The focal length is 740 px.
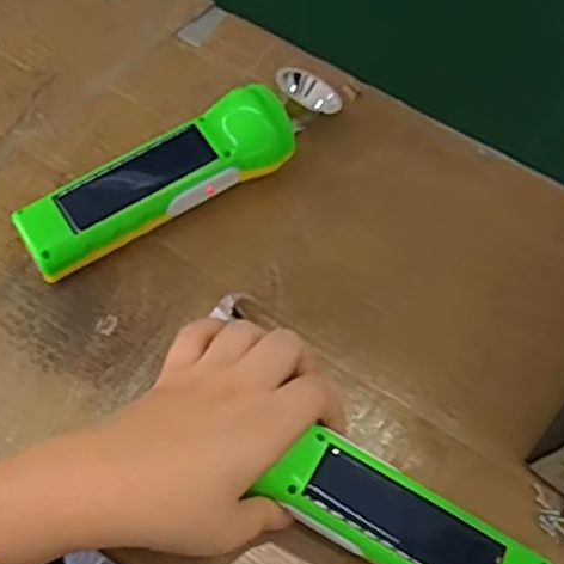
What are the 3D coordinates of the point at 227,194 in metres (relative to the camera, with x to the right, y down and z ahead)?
(-0.033, -0.053, 0.444)

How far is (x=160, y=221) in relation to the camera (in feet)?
1.40

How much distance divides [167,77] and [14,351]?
21.2cm

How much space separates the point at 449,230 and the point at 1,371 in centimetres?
27.8

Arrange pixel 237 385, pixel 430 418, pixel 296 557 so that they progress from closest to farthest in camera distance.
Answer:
1. pixel 237 385
2. pixel 296 557
3. pixel 430 418

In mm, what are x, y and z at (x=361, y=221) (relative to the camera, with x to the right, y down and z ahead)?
(48, -37, 460)

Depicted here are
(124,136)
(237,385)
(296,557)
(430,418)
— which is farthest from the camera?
(124,136)

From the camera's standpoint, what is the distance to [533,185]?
1.595ft

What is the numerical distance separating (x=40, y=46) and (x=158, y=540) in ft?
1.13

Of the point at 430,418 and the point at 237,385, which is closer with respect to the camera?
the point at 237,385

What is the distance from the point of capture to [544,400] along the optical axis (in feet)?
1.37

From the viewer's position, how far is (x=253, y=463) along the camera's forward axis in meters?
0.31

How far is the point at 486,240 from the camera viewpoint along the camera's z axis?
46.7 centimetres

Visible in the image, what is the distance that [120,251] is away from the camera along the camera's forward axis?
0.42 metres

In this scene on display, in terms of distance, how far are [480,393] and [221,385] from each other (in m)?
0.17

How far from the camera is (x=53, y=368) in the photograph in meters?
0.39

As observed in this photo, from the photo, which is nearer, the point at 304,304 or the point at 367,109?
the point at 304,304

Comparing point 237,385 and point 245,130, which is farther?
point 245,130

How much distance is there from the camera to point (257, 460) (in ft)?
1.01

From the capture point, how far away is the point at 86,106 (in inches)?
18.54

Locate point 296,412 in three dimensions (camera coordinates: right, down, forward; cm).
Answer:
(0.6, 5.8, 33.0)

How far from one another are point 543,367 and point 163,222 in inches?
9.04

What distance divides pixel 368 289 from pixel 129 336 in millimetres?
143
